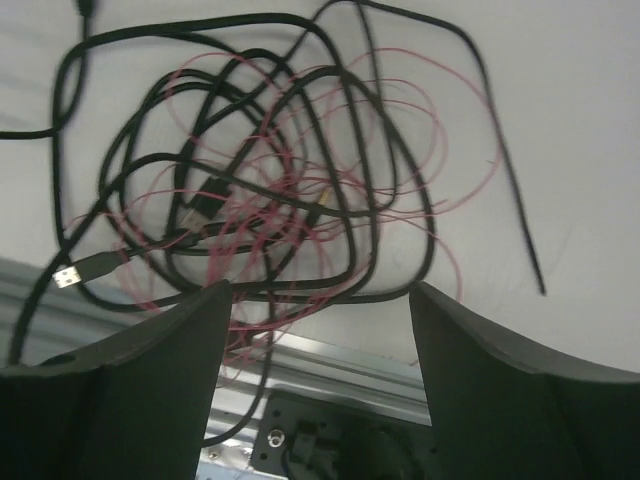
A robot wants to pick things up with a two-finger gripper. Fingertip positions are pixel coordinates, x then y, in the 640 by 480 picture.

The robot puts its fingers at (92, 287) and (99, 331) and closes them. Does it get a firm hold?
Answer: No

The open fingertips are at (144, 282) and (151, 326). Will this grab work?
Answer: Yes

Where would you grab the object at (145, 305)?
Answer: [[142, 287], [152, 320]]

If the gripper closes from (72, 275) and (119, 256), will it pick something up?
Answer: No

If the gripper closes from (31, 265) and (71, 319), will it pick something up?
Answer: No

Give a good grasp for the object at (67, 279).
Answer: [[86, 242], [106, 289]]

